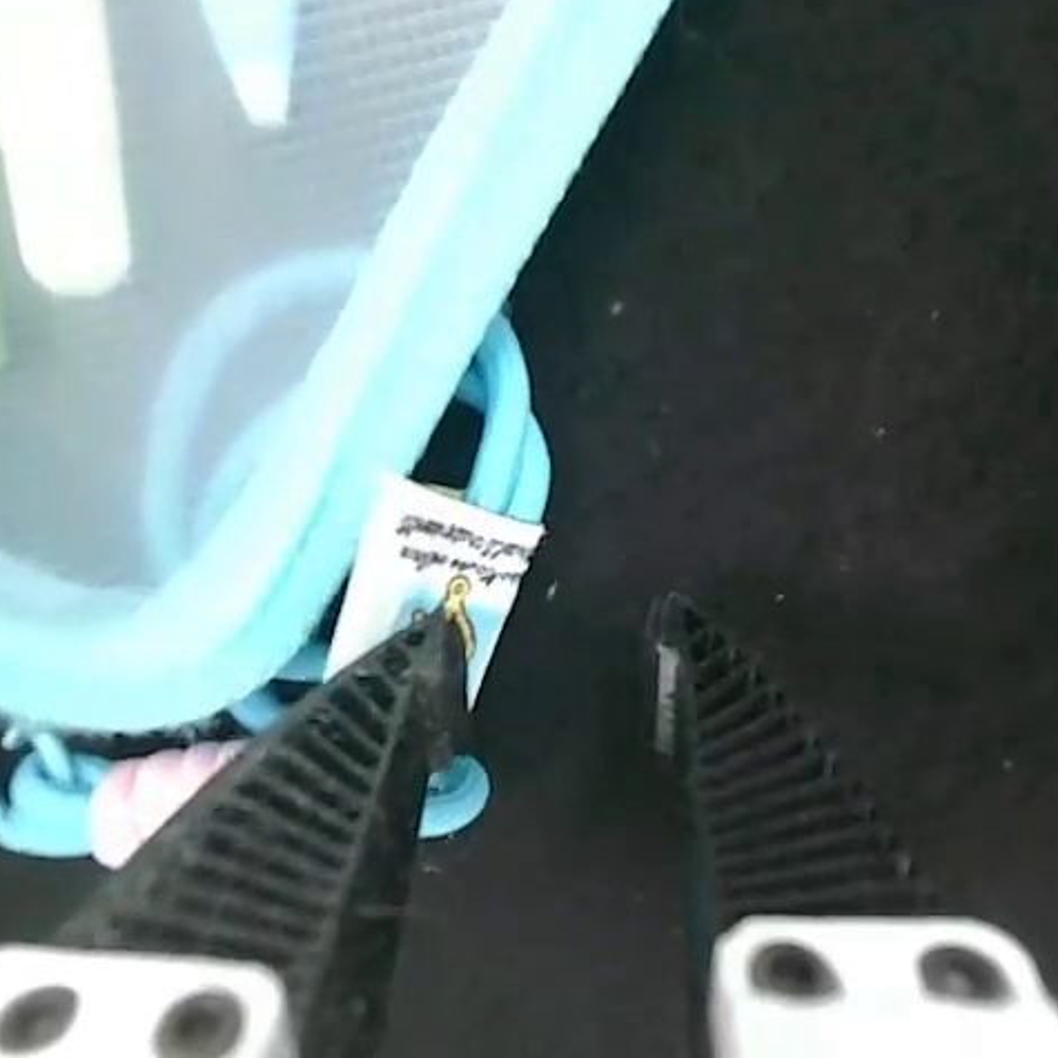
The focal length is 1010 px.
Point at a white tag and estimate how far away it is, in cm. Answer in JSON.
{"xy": [433, 551], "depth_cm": 12.3}
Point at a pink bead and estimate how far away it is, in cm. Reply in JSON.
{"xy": [141, 791], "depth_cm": 13.3}
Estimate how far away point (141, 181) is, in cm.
12.4
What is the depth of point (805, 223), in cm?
12.6
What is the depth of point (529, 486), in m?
0.131
